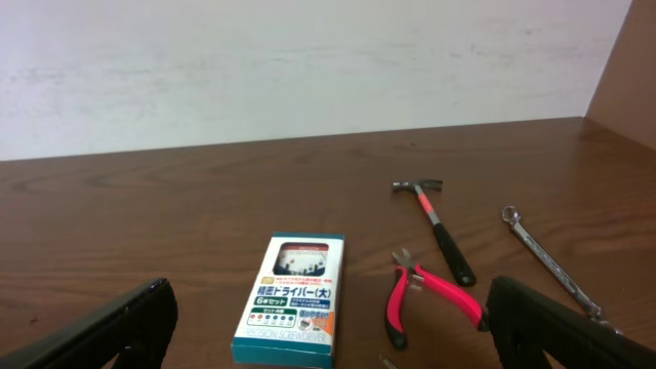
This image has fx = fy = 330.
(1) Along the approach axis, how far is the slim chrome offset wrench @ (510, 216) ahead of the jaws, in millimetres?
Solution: 268 millimetres forward.
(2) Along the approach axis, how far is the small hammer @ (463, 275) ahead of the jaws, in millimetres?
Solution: 172 millimetres forward.
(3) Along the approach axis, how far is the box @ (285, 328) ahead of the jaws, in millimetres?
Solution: 113 millimetres forward.
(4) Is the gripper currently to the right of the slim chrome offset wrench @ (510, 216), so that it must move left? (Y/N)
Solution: N
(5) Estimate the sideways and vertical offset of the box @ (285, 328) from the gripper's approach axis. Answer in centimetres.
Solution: To center the box @ (285, 328) on the tool axis, the gripper moves 3.1 centimetres left and 13.6 centimetres down.
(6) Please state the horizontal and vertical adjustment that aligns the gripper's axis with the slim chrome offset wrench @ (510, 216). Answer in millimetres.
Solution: Move the gripper 217 millimetres right and 127 millimetres down.
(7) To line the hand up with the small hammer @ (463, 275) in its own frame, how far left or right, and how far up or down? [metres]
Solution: The alignment correction needed for the small hammer @ (463, 275) in gripper coordinates is 0.127 metres right and 0.133 metres down.
